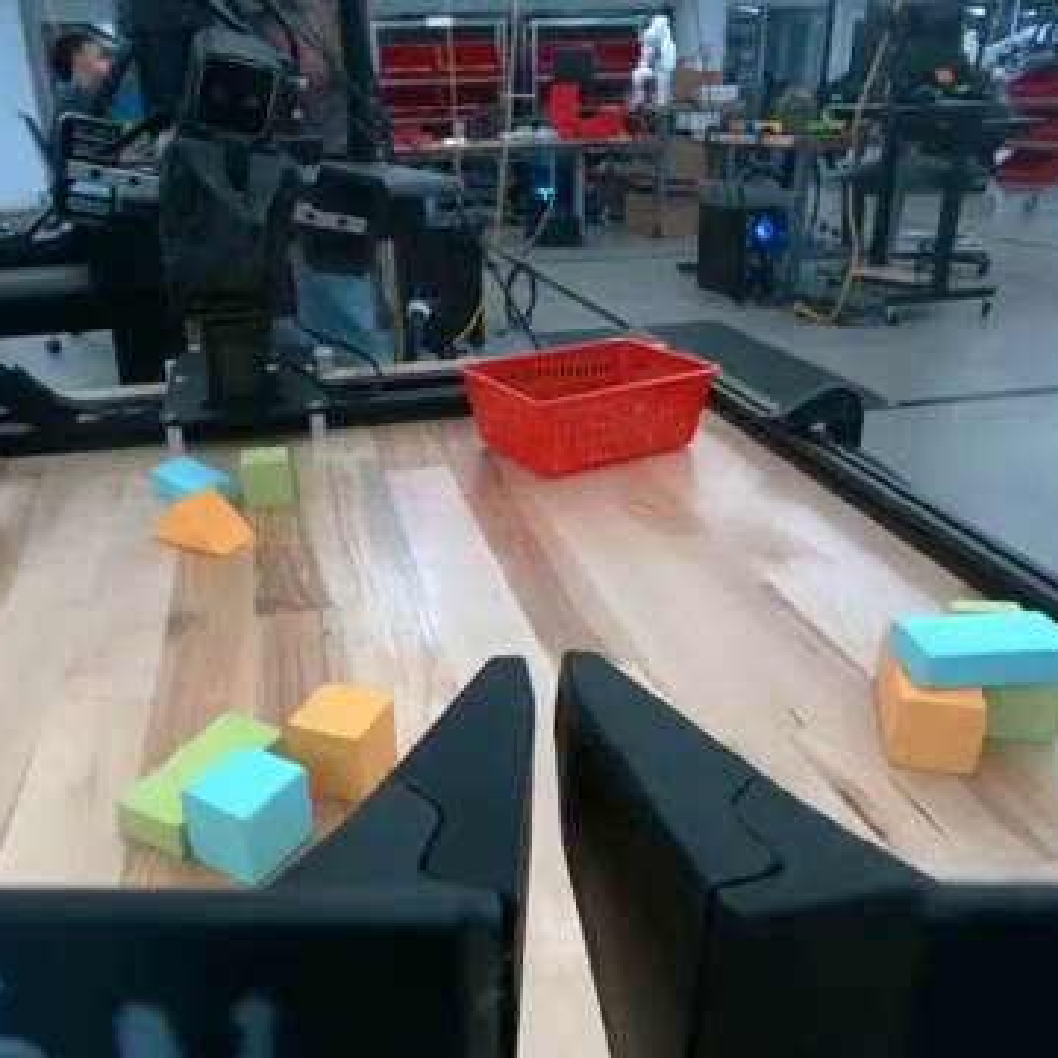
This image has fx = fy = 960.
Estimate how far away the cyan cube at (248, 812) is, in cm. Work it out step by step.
True size ~ 4.4 cm
Edge pixels: (199, 857), (299, 766)
Apparent size = sqrt((299 - 199)**2 + (857 - 766)**2) = 135 px
Distance from the camera = focal length * true size / apparent size = 960 * 4.4 / 135 = 31.3 cm
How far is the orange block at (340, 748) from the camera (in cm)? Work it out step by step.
True size ~ 4.1 cm
Edge pixels: (340, 686), (340, 797)
Apparent size = 797 - 686 = 111 px
Distance from the camera = focal length * true size / apparent size = 960 * 4.1 / 111 = 35.5 cm
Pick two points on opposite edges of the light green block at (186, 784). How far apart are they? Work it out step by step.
True size ~ 6.1 cm
Edge pixels: (142, 839), (245, 714)
Apparent size = sqrt((245 - 142)**2 + (839 - 714)**2) = 162 px
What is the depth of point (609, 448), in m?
0.647
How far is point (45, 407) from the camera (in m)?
0.706
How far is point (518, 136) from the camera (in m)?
4.678
